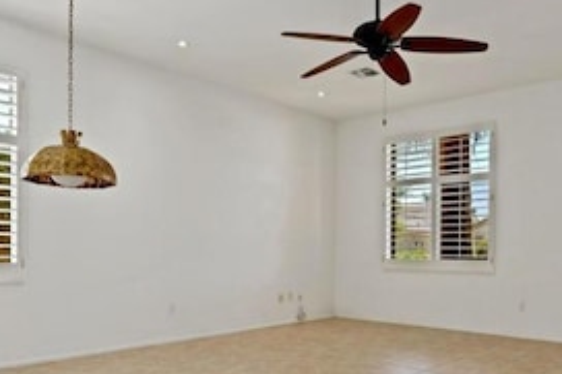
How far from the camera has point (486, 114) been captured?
7268 mm

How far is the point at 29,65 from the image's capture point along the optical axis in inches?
209

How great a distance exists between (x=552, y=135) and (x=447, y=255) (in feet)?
6.42

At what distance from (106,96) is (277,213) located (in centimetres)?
293

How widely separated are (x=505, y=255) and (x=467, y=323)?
1008 mm

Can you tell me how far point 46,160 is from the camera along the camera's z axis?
3.38m

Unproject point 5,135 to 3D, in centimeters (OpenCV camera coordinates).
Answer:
(-248, -43, 504)

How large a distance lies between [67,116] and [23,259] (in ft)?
4.78

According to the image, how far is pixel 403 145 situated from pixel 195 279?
3.62m

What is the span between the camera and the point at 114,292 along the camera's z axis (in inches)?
224

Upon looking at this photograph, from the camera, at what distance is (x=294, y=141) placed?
26.9 ft

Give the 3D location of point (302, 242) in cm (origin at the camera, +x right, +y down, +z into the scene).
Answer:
(32, 88, 816)

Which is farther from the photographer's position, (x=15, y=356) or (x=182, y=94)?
(x=182, y=94)

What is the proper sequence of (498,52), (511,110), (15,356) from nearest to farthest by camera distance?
(15,356), (498,52), (511,110)

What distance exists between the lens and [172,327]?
621 cm

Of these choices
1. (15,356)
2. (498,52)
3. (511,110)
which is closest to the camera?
(15,356)

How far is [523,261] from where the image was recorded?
6.72m

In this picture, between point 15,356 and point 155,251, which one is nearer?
point 15,356

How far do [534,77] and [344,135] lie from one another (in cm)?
297

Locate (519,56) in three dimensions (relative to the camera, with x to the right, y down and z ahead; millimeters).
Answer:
(2485, -1307, 5957)

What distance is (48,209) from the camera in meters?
5.25

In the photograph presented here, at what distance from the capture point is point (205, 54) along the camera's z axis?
602 cm

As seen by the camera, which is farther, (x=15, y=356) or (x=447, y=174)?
(x=447, y=174)
